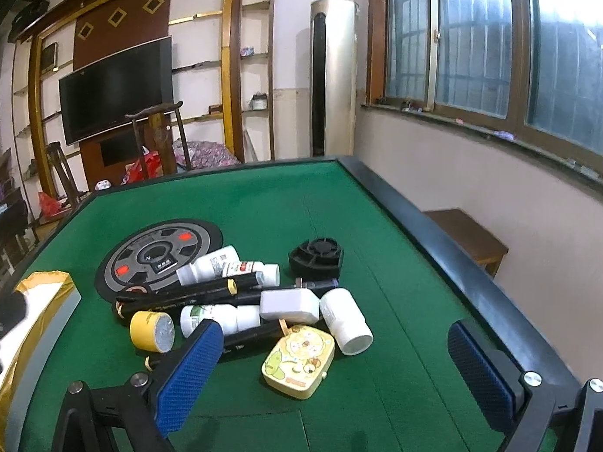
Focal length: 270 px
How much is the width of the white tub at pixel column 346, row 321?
Looks like 3.2 cm.

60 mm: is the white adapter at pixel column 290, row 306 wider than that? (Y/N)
N

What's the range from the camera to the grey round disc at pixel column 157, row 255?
The grey round disc at pixel column 157, row 255 sits about 34.3 cm away.

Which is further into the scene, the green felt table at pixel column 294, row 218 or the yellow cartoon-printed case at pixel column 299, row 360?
The green felt table is the more distant one.

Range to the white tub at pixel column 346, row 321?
It's about 22.2 cm away.

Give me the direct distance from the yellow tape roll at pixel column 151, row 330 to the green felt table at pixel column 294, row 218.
Approximately 30.1 cm.

